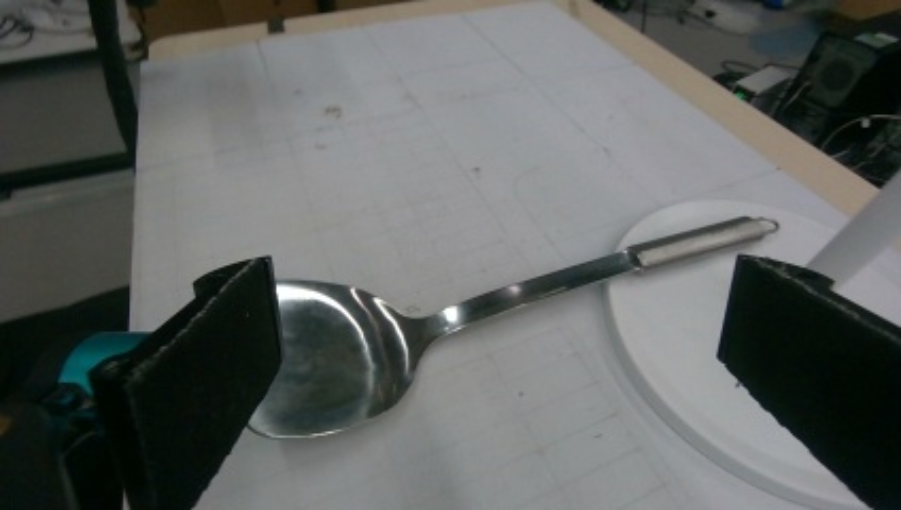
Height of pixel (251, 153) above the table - 0.0 centimeters
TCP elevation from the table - 15.0 centimeters
